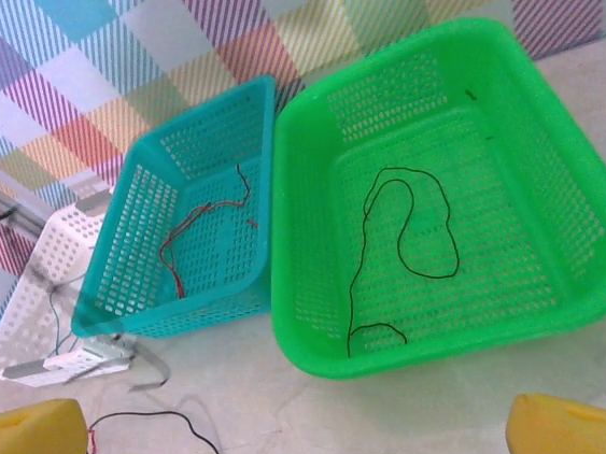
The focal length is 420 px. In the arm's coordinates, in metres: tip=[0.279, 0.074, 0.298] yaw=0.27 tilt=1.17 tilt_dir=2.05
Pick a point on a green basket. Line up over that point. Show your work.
Green basket: pixel (573, 183)
Going straight down, the gripper lands: below the picture
Gap right in the picture ≈ 0.136 m
Gap up in the picture ≈ 0.205 m
Picture right, in the arm's axes = (cos(yaw), sin(yaw)) = (cos(0.27), sin(0.27)) = (0.964, 0.267)
Picture up, in the arm's axes = (-sin(yaw), cos(yaw)) = (-0.267, 0.964)
Move = gap right · picture right + gap up · picture up = 0.136 · (0.964, 0.267) + 0.205 · (-0.267, 0.964) = (0.076, 0.234) m
Goal = tip + move = (0.279, 0.074) + (0.076, 0.234) = (0.355, 0.308) m
Distance to move = √(0.076² + 0.234²) = 0.246 m
Lined up before moving (within 0.02 m)? 0.246 ≥ 0.02, so no
